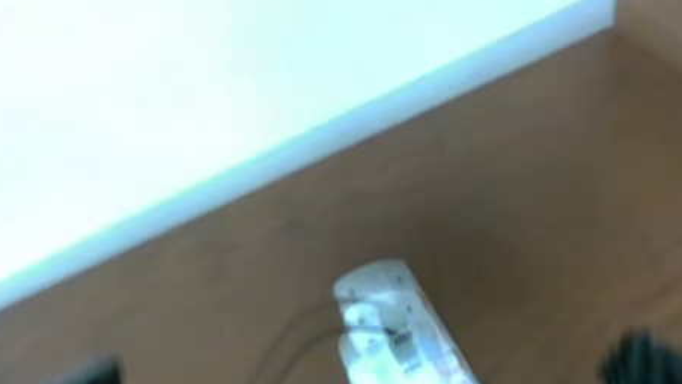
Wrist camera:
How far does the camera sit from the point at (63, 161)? 47.6 cm
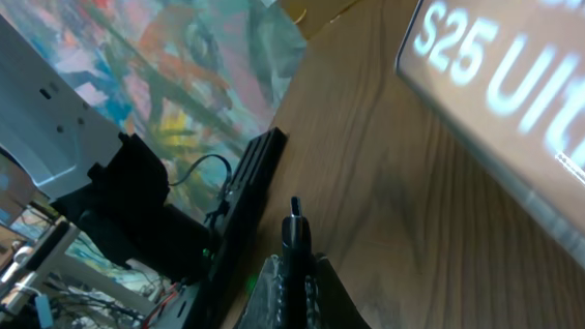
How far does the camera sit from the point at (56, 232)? 123.4 cm
